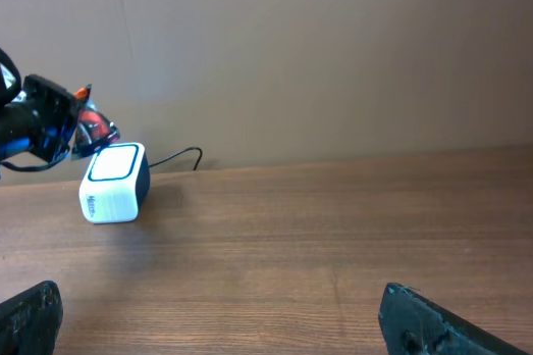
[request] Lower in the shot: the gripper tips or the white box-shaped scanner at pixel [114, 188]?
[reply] In the shot, the gripper tips appear lower than the white box-shaped scanner at pixel [114, 188].
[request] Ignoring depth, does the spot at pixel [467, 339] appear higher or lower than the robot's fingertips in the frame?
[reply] The spot at pixel [467, 339] is lower in the frame.
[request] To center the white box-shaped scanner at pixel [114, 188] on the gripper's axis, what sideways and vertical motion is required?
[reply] To line the gripper up with the white box-shaped scanner at pixel [114, 188] in its own frame, it should move 16.0 cm left and 14.7 cm down.
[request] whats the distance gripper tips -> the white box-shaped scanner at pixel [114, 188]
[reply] The straight-line distance between the gripper tips and the white box-shaped scanner at pixel [114, 188] is 42.3 cm.
